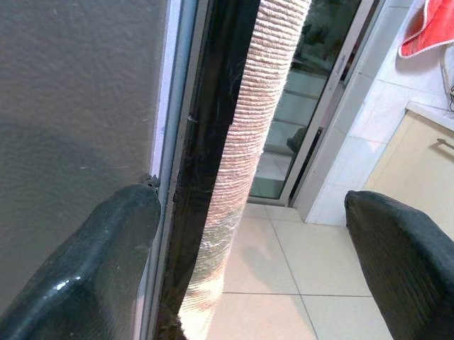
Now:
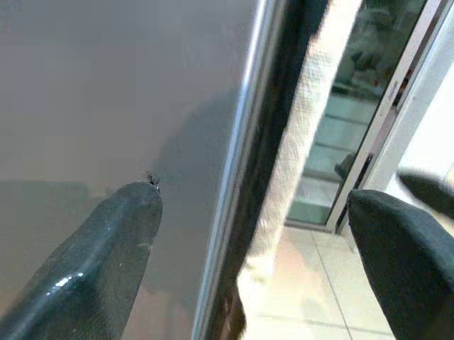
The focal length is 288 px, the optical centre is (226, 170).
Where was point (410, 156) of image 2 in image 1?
[356, 129]
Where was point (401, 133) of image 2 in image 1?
[348, 107]
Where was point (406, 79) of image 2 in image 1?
[353, 54]
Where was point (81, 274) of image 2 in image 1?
on the gripper
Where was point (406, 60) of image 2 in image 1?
[353, 34]
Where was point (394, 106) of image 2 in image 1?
[342, 80]
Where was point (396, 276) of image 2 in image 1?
on the gripper
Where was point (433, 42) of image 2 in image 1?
[377, 17]
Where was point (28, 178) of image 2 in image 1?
out of view
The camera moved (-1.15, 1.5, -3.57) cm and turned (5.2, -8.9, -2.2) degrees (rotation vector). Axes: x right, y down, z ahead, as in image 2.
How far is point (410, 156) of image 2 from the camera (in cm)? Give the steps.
In image 1: (356, 129)
Lens distortion: small
With the camera's turn undone = (356, 129) rotated by (-5.2, 8.9, 2.2) degrees = (414, 159)
Shift in x = 414 - 410 = 4 px, too small to triangulate
Estimated depth ≈ 119.6 cm
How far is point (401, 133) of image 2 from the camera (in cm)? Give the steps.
In image 1: (348, 107)
Lens distortion: small
With the camera's turn undone = (348, 107) rotated by (-5.2, 8.9, 2.2) degrees = (405, 136)
Shift in x = 405 - 401 = 4 px, too small to triangulate
Estimated depth ≈ 121.6 cm
